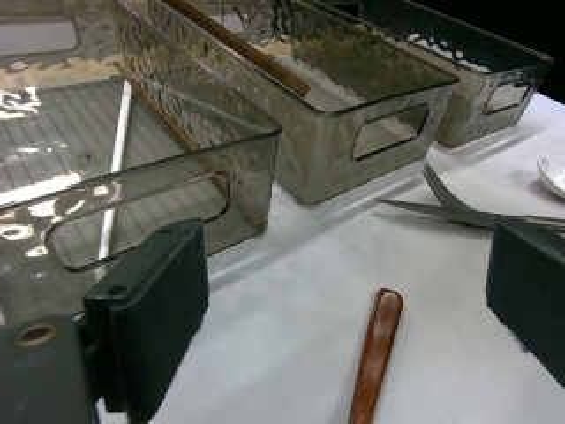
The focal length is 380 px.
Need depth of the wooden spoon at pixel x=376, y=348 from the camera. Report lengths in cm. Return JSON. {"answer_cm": 19.2}
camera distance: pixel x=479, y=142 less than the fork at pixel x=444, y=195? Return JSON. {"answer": false}
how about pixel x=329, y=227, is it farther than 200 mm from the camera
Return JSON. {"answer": true}
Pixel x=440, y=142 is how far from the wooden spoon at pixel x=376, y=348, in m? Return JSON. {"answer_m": 0.243}
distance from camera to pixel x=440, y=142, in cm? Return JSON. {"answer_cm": 36.1}
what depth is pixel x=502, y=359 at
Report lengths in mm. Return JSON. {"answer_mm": 198}
